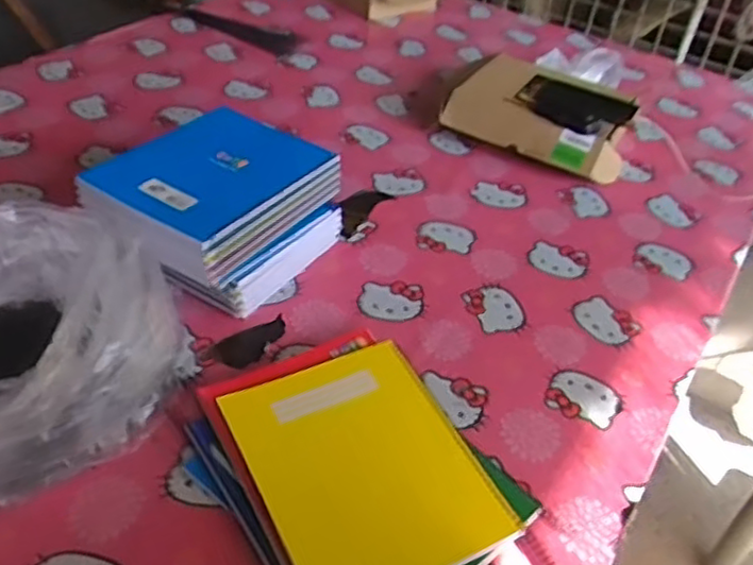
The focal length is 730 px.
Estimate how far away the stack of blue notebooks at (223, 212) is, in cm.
92.3
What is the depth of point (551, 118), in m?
1.214
